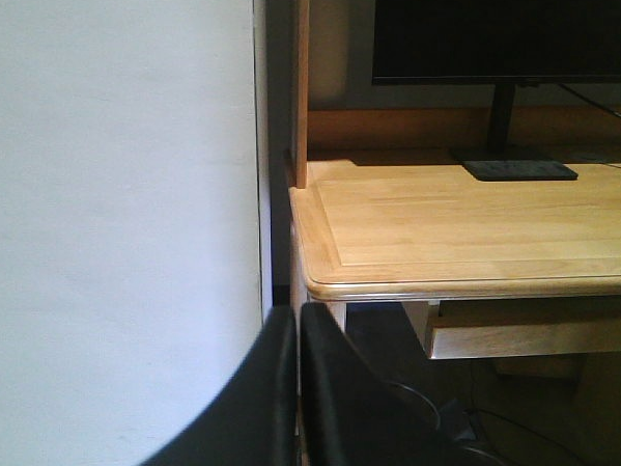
In this image, the depth of pixel (406, 6) is roughly 0.791 m.
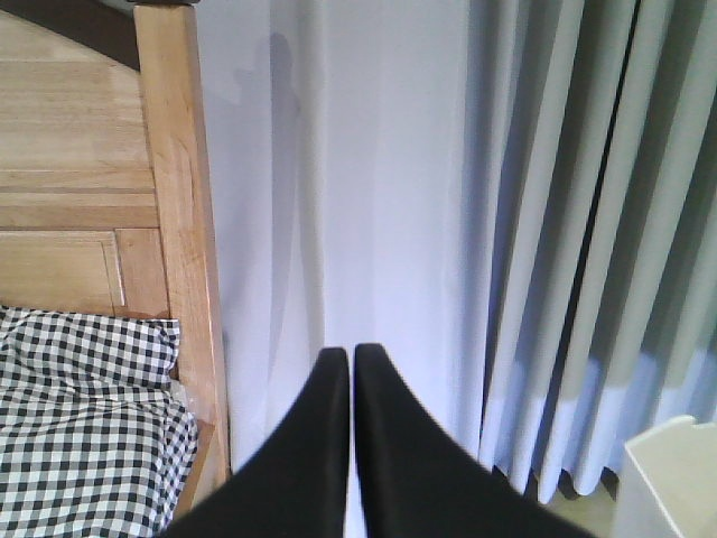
In this image, the depth of pixel (654, 355) is roughly 1.164 m.
